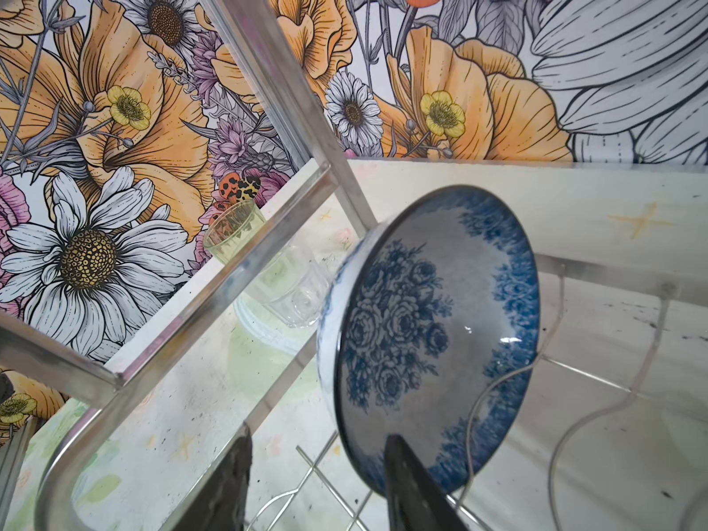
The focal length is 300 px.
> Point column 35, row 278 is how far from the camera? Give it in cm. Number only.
43.5
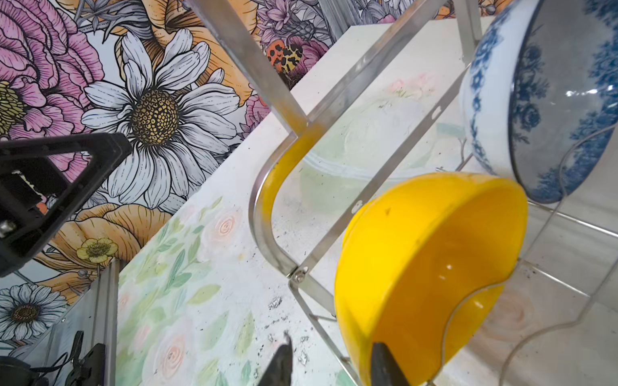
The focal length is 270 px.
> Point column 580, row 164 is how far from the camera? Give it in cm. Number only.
16.0
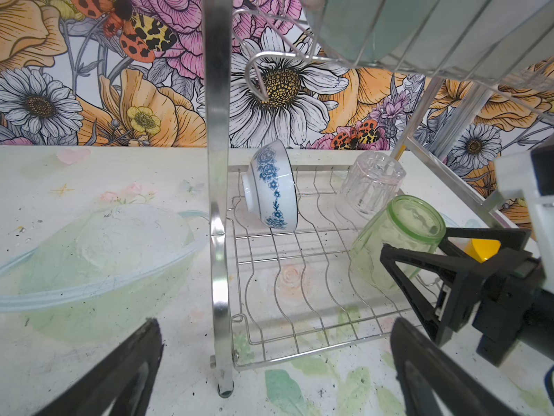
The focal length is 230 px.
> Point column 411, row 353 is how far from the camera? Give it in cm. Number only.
8.5
